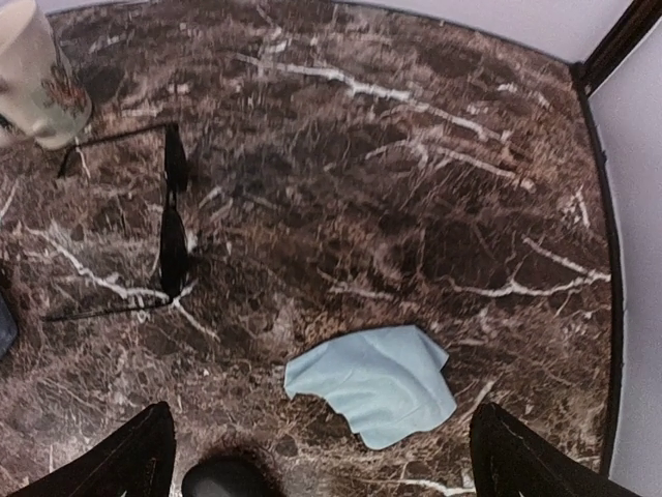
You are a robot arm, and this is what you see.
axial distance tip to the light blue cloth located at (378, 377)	10.0 cm.
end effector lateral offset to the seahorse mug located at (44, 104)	Left: 24.6 cm.
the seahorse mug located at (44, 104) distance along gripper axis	20.0 cm.
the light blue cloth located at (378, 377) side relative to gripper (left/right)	Right.
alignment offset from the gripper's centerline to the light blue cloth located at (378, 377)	Right: 3.6 cm; down: 8.3 cm.
